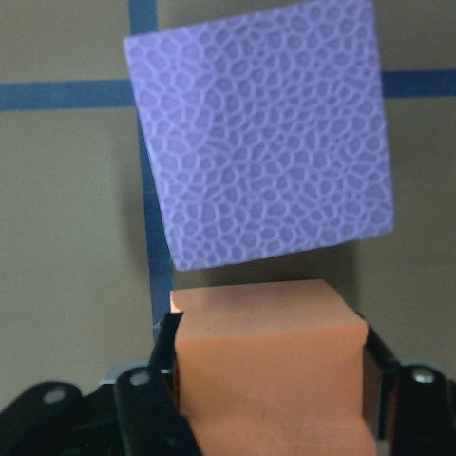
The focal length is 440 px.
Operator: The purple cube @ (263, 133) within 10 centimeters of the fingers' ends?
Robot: yes
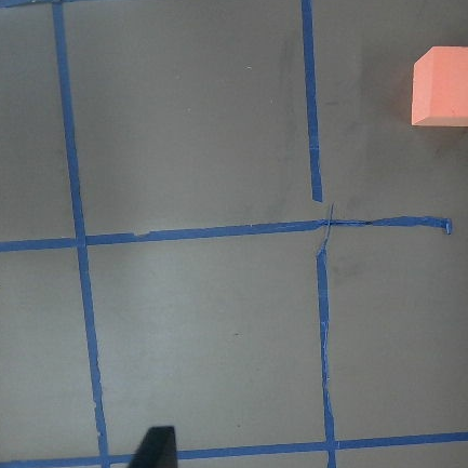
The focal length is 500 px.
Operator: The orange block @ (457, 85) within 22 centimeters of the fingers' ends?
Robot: no
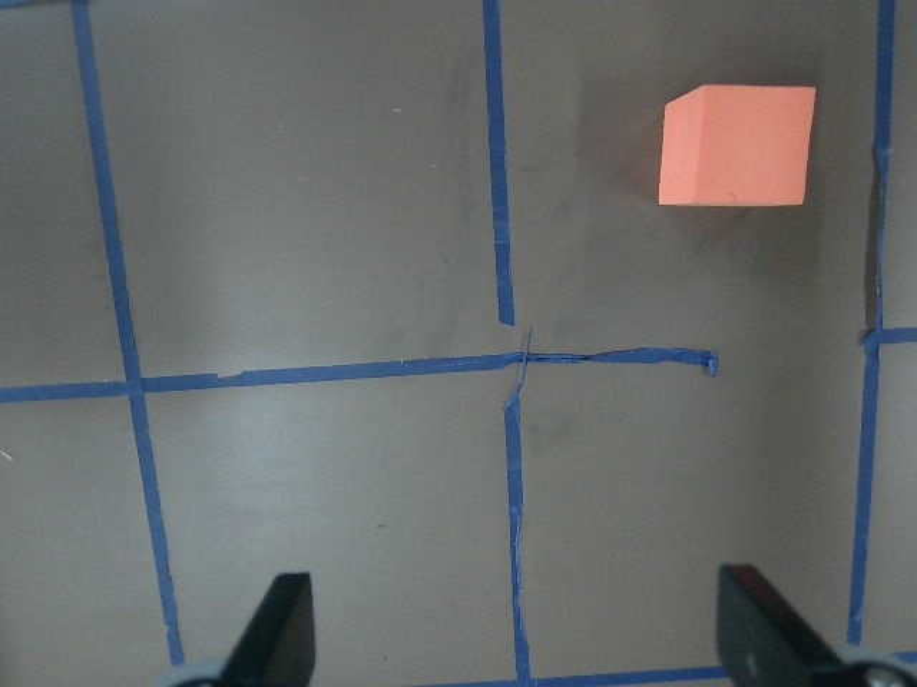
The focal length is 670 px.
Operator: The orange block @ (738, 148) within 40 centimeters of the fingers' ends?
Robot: yes
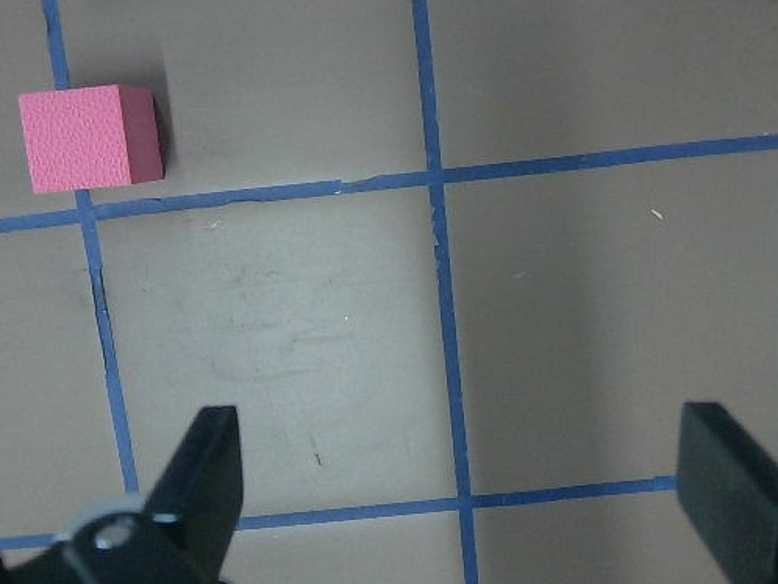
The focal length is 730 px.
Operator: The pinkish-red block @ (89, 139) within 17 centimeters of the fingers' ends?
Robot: no
